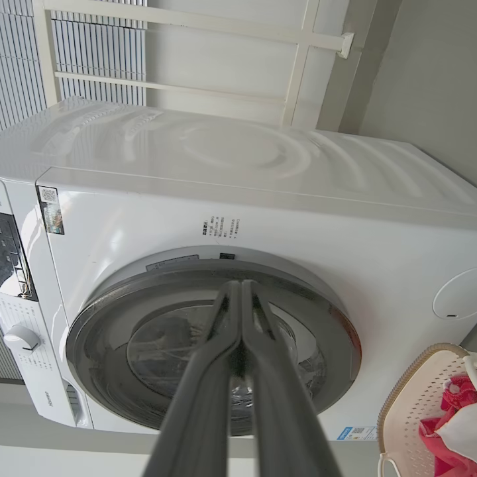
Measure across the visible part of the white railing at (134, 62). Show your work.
Physical span: about 78.8 cm
Edge pixels: (40, 62), (305, 62)
Span in the image = 305 - 40 = 265 px
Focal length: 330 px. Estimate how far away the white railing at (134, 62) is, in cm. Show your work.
Distance = focal length * physical span / span in the image = 330 * 78.8 / 265 = 98.1 cm
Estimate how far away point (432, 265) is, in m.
0.43
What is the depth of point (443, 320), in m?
0.49
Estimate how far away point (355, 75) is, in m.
0.92
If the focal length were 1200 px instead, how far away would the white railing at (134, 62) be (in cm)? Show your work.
Distance = focal length * physical span / span in the image = 1200 * 78.8 / 265 = 356.8 cm
